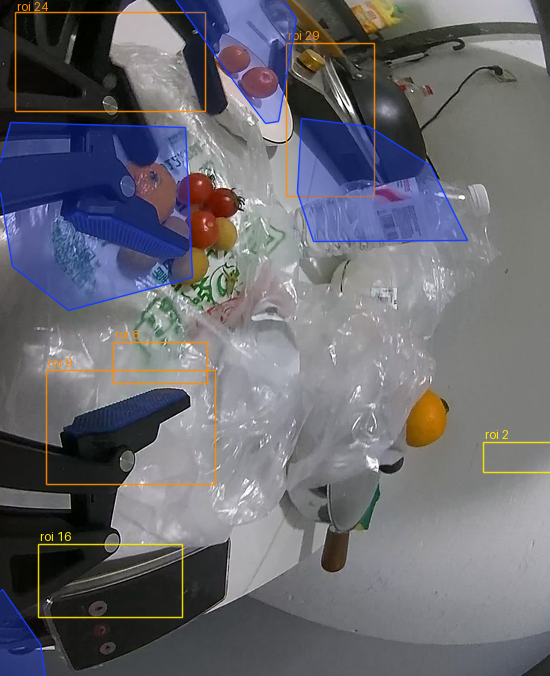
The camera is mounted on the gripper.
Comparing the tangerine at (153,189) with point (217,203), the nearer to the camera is the tangerine at (153,189).
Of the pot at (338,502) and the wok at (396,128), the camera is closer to the pot.
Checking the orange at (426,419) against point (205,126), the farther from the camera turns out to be the orange at (426,419).
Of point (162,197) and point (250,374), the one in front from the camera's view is point (162,197).
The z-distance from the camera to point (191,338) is seven inches.
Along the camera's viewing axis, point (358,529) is seventeen inches out.
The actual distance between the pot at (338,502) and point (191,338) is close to ten inches.
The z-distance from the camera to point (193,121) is seven inches.
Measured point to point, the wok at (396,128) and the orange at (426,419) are twenty inches apart.
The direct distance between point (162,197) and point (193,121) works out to four inches.
